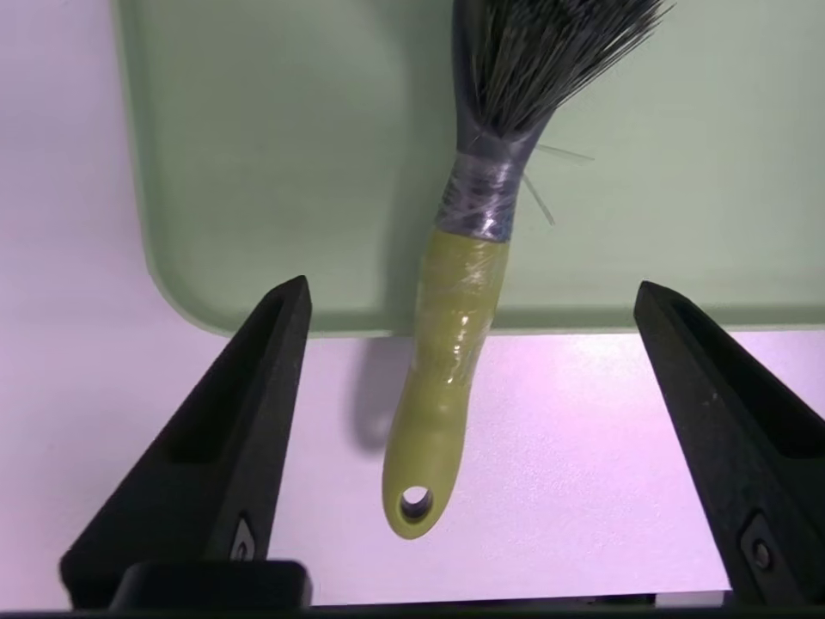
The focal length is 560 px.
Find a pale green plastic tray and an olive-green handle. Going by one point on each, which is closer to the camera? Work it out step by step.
Pale green plastic tray: pixel (775, 190), depth ~ 22.0 cm
Olive-green handle: pixel (466, 260), depth ~ 18.4 cm
Comparison: 18.4 < 22.0
Closer: olive-green handle
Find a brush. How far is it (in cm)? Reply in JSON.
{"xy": [534, 45], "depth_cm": 16.2}
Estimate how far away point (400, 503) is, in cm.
20.5
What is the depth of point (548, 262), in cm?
22.2
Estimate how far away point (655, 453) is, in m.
0.251
